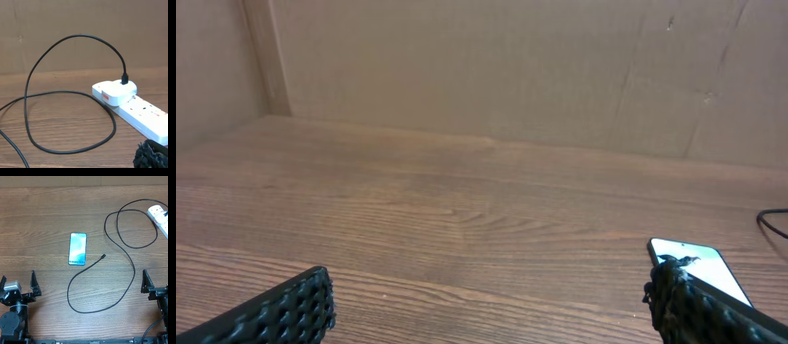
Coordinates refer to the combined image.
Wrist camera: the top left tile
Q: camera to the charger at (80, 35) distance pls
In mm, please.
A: 575
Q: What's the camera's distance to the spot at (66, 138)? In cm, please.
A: 35.4
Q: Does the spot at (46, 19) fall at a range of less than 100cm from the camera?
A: yes
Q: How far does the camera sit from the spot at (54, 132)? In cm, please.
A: 36.8
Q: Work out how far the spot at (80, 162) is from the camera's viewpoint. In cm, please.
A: 30.8
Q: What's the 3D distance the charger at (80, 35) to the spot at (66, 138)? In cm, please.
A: 33.3
